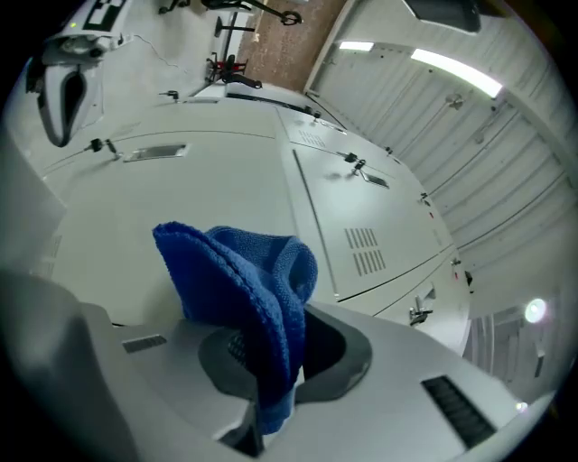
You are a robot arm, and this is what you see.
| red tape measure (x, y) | Not found |
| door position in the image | (198, 193) |
